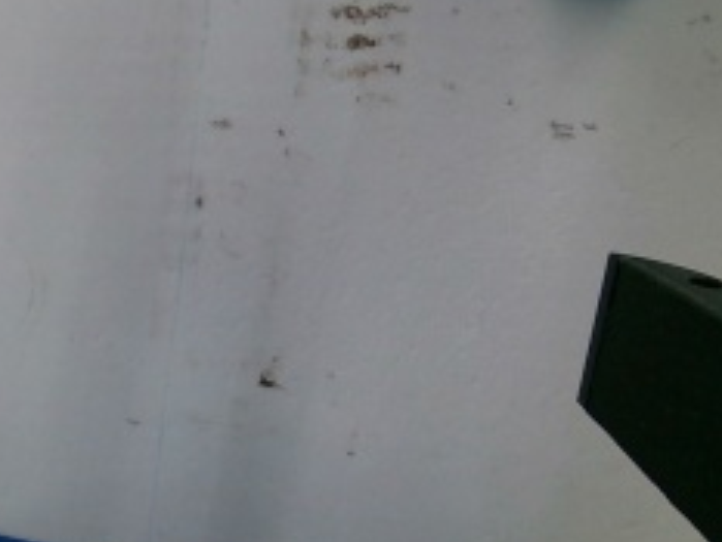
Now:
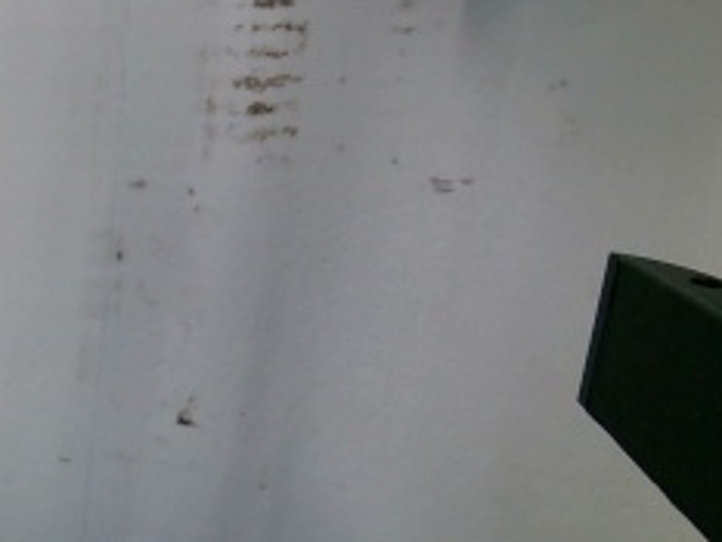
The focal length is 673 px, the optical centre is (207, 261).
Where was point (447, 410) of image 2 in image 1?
[557, 375]
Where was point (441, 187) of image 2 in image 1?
[561, 132]
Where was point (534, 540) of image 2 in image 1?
[646, 515]
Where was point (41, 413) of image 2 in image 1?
[109, 372]
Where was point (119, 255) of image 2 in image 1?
[198, 202]
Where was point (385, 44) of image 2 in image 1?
out of view
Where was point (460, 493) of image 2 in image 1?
[566, 465]
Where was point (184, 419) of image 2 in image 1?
[267, 380]
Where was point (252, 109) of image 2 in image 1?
[352, 43]
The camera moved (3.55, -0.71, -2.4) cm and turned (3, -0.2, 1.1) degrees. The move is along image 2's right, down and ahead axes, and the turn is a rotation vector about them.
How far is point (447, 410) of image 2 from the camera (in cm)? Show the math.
Same point in image 1: (557, 375)
Lens distortion: small
Corrected for the turn = (557, 375) rotated by (-3, 0.2, -1.1) degrees = (566, 405)
Parallax in x = 566 - 447 = 119 px
Pixels from centre = 566 - 207 = 359 px
Depth = (focal length * move right - pixels from centre * move ahead) / parallax = (673 * 3.55 - 359 * (-2.4)) / 119 = (2389.15 - (-861.6)) / 119 = 3250.75 / 119 = 27.3 cm
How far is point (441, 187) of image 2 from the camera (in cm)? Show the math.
Same point in image 1: (561, 132)
Lens distortion: small
Corrected for the turn = (561, 132) rotated by (-3, 0.2, -1.1) degrees = (559, 161)
Parallax in x = 559 - 441 = 118 px
Pixels from centre = 559 - 207 = 352 px
Depth = (focal length * move right - pixels from centre * move ahead) / parallax = (673 * 3.55 - 352 * (-2.4)) / 118 = (2389.15 - (-844.8)) / 118 = 3233.95 / 118 = 27.4 cm
